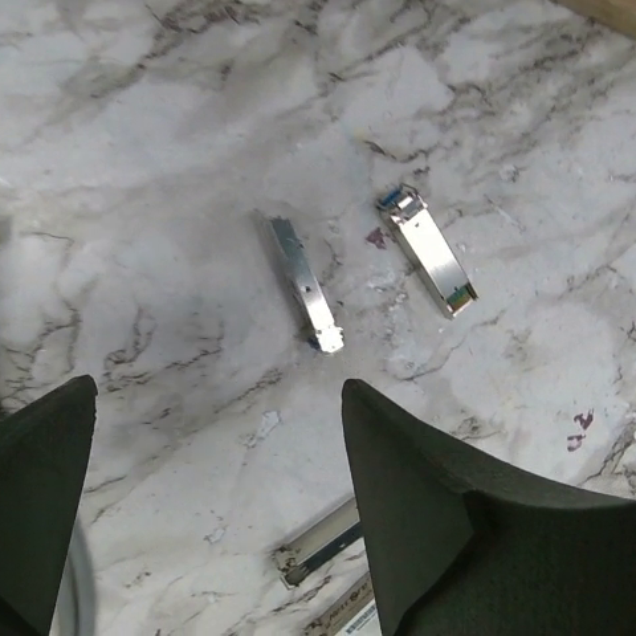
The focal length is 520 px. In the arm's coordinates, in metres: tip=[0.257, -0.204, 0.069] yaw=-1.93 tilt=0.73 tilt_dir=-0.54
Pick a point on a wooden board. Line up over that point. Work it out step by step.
Wooden board: pixel (630, 23)
Spot straight below the gripper: (199, 349)
Gap right in the image ≈ 0.167 m
Gap up in the image ≈ 0.127 m
Image right, in the arm's axes = (cos(yaw), sin(yaw)) = (cos(-1.93), sin(-1.93)) = (-0.352, -0.936)
Image up, in the arm's axes = (-sin(yaw), cos(yaw)) = (0.936, -0.352)
Move = gap right · image right + gap up · image up = 0.167 · (-0.352, -0.936) + 0.127 · (0.936, -0.352) = (0.060, -0.201) m
Goal = tip + move = (0.257, -0.204) + (0.060, -0.201) = (0.317, -0.405) m
Distance to move = √(0.060² + (-0.201)²) = 0.210 m
Already lined up (within 0.02 m)? 0.210 ≥ 0.02, so no
